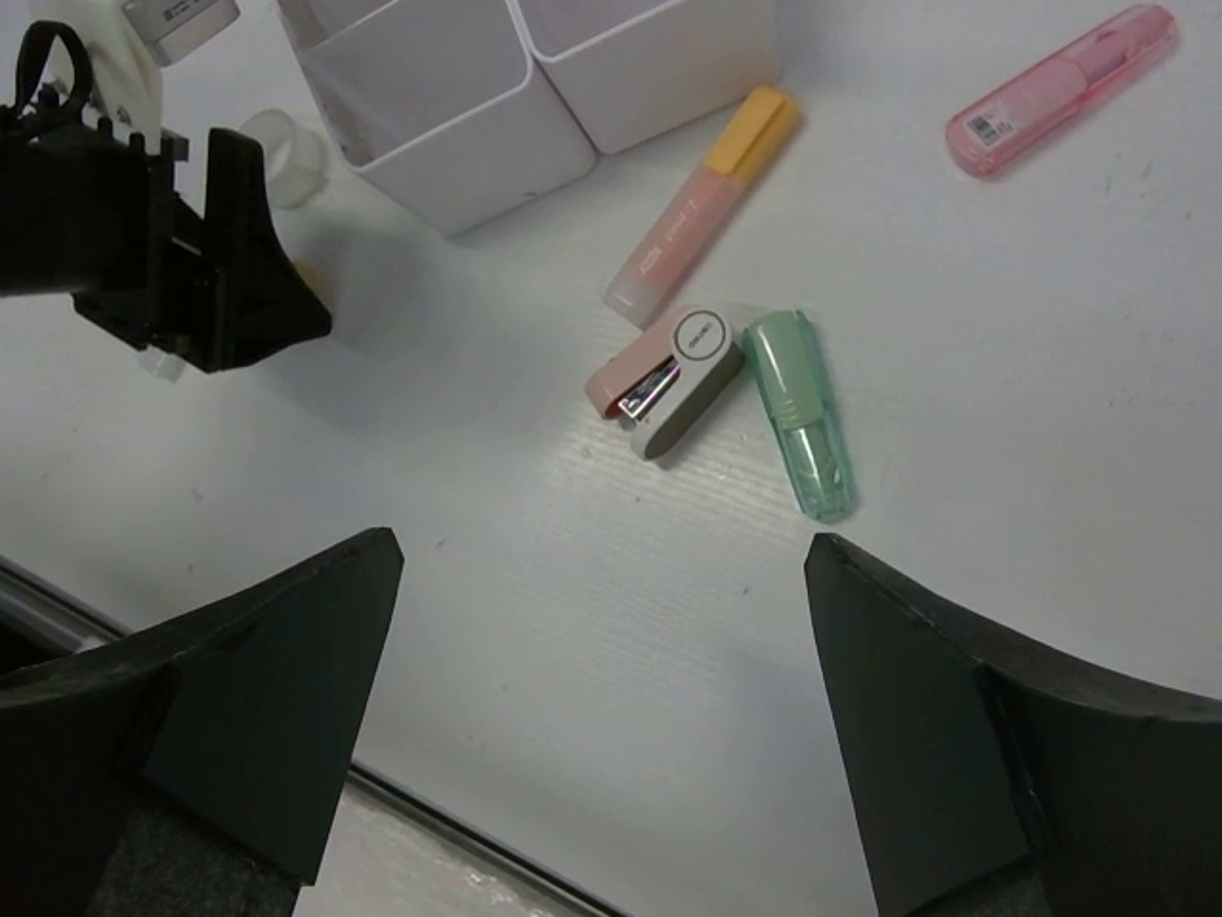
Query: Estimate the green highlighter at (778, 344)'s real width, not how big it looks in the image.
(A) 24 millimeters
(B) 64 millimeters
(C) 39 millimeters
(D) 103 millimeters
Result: (A) 24 millimeters
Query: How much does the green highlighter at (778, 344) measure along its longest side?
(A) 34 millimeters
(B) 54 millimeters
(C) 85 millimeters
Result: (C) 85 millimeters
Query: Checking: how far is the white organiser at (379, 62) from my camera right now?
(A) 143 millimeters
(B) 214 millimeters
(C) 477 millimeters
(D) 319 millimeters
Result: (D) 319 millimeters
